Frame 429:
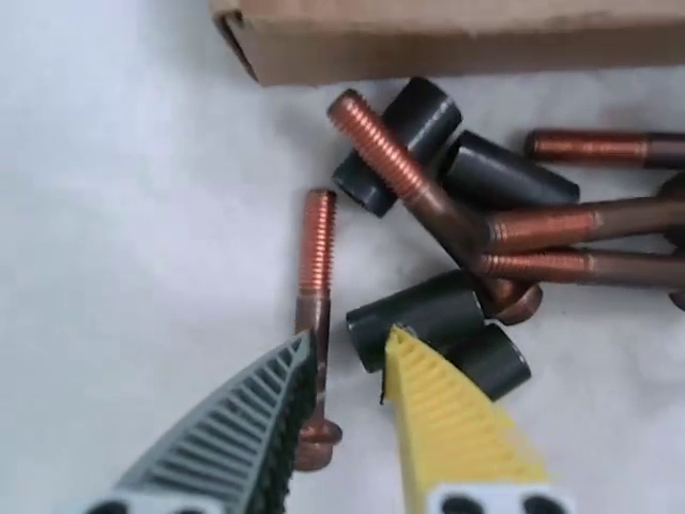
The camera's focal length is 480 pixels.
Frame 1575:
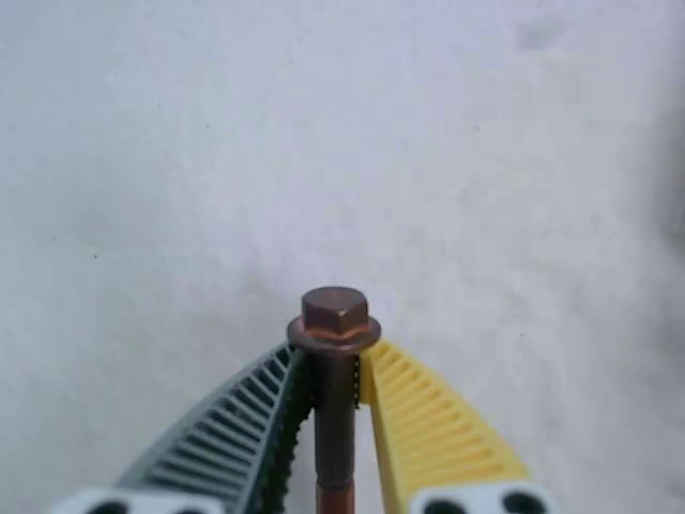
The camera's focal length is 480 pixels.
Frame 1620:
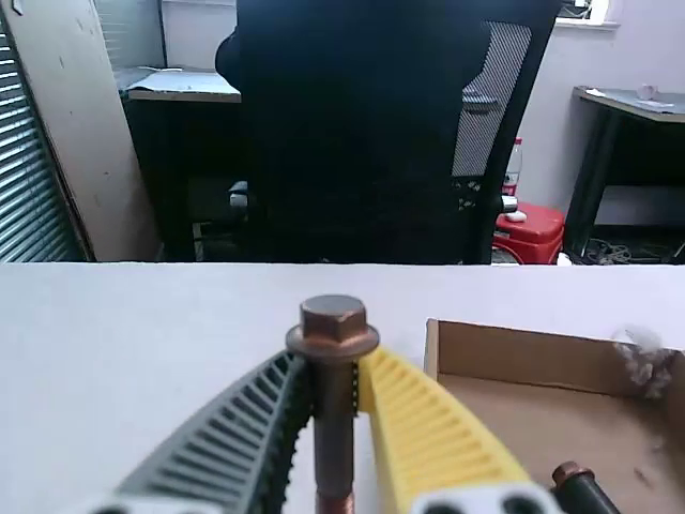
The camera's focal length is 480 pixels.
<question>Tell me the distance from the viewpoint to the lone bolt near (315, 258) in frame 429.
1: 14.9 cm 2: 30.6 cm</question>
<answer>1</answer>
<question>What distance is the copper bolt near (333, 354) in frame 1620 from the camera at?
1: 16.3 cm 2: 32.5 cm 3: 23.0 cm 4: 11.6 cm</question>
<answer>4</answer>
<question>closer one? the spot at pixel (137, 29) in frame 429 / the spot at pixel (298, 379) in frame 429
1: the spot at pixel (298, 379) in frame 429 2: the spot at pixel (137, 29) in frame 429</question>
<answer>1</answer>
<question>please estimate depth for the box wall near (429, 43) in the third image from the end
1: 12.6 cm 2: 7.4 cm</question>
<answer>1</answer>
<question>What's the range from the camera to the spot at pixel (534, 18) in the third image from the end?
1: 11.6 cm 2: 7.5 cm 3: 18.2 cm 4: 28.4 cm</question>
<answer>1</answer>
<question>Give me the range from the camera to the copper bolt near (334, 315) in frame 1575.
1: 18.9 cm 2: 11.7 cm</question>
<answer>2</answer>
